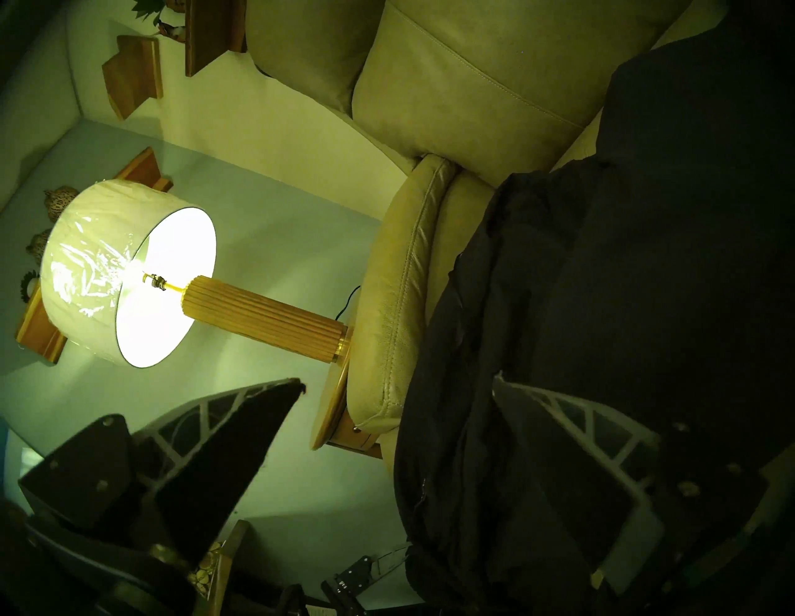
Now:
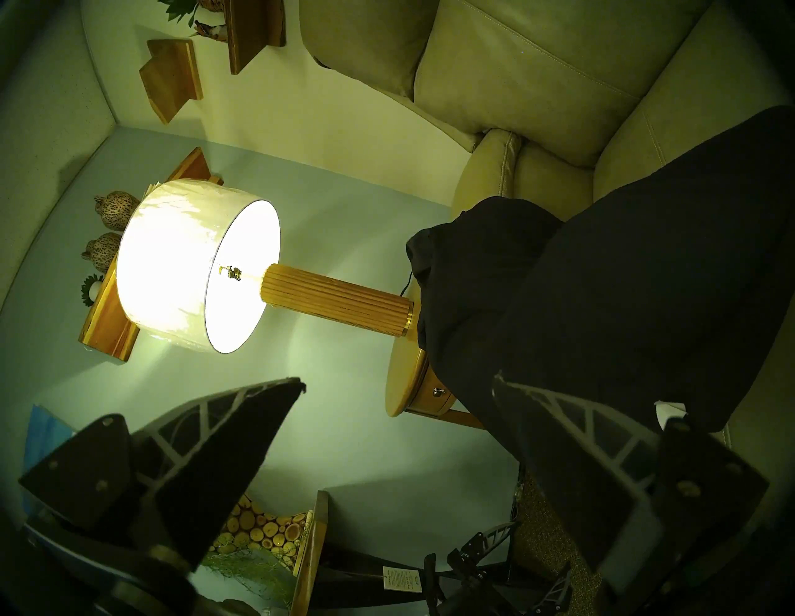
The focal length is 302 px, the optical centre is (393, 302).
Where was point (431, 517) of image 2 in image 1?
[359, 552]
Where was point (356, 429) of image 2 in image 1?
[284, 457]
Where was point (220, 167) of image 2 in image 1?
[172, 170]
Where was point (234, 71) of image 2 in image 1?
[188, 73]
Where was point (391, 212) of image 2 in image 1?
[344, 231]
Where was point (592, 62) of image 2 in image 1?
[529, 83]
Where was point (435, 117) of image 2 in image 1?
[374, 138]
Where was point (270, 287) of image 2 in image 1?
[193, 301]
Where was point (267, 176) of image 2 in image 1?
[218, 182]
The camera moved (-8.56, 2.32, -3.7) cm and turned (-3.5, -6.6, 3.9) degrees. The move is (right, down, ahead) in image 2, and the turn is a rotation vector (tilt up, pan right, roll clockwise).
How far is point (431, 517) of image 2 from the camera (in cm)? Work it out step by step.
Same point in image 1: (359, 552)
Lens distortion: too large to triangulate
Depth by eye ≈ 101.4 cm
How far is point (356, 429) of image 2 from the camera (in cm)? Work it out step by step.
Same point in image 1: (284, 457)
Lens distortion: too large to triangulate
Depth by eye ≈ 108.6 cm
